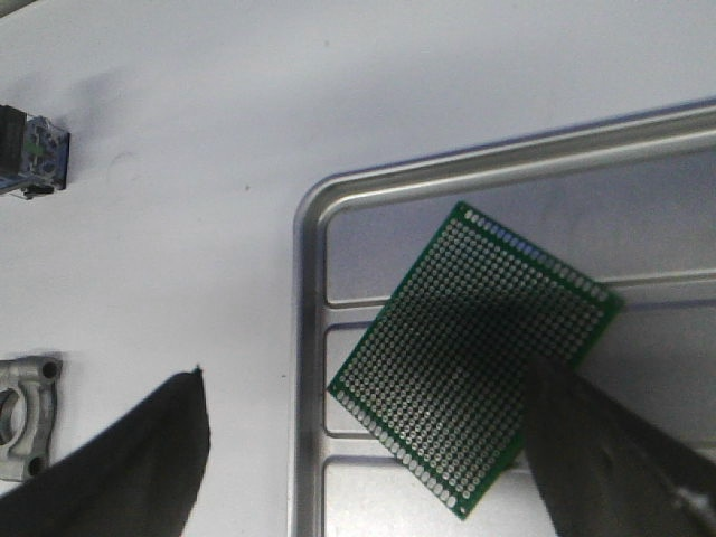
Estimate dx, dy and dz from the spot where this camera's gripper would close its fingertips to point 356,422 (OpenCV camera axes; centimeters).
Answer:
(-0.2, 2.5, 7.2)

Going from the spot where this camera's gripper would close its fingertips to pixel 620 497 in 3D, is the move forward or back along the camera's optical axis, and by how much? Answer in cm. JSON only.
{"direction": "back", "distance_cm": 3.8}

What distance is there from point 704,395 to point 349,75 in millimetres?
165

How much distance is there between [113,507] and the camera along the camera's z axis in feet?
0.251

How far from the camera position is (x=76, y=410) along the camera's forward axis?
0.247 m

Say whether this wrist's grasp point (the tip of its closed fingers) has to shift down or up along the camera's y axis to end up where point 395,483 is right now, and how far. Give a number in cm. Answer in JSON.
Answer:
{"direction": "down", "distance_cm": 4.1}

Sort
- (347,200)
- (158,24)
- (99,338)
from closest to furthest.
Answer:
(347,200) < (99,338) < (158,24)

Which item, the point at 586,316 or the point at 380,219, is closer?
the point at 586,316

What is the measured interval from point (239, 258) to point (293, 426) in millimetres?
72

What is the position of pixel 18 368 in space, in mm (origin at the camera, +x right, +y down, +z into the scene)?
(-152, 51, 251)

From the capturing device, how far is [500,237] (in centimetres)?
18.1

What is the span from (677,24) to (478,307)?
4.29 inches

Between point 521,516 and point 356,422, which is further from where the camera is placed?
point 356,422

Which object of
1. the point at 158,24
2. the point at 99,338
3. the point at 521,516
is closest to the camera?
the point at 521,516

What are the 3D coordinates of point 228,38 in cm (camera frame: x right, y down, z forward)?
(-5.9, -10.2, 25.9)

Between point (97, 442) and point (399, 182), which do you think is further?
point (399, 182)

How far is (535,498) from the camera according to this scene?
160mm

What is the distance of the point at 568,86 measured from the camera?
18.6 centimetres

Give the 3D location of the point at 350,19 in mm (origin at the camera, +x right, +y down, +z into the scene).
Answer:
(-2, -99, 231)

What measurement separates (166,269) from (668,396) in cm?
19.5

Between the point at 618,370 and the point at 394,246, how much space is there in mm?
81

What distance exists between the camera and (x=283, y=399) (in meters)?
0.205

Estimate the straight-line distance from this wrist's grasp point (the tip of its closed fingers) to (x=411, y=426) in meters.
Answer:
0.069

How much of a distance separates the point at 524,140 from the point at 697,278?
6.5 cm

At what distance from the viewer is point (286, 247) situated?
22.0 cm

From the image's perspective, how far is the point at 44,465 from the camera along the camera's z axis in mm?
244

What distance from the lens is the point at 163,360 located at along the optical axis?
0.233m
